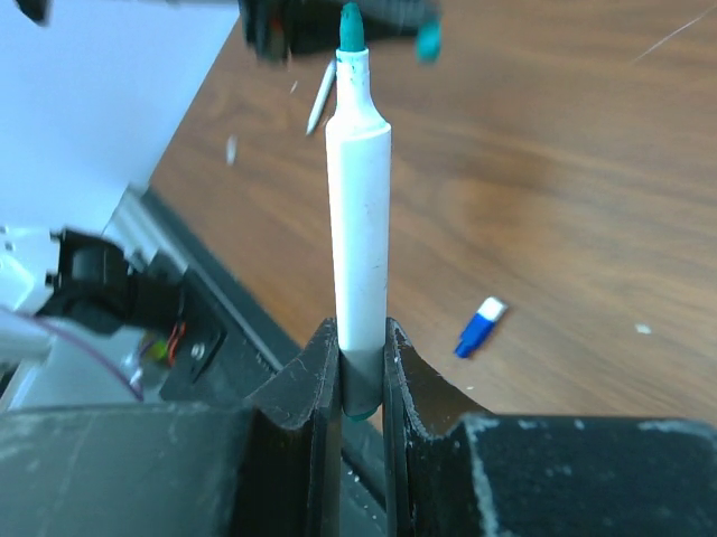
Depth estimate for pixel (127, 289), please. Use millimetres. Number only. 442
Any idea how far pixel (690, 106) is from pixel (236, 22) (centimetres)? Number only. 61.2
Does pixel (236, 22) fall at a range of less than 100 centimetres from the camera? Yes.
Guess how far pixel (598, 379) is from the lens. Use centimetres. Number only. 25.6
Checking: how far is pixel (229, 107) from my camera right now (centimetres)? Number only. 59.1
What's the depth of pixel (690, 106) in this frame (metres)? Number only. 0.264
